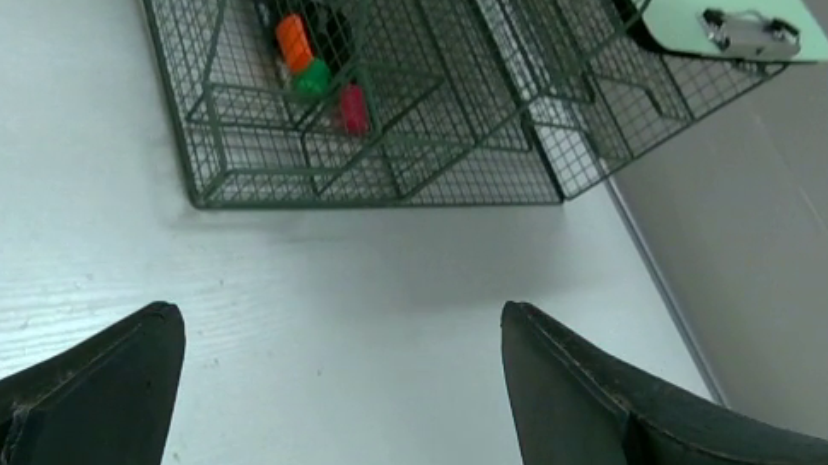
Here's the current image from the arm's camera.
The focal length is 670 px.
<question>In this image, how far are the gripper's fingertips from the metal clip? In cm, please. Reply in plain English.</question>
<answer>40.2 cm, roughly.</answer>
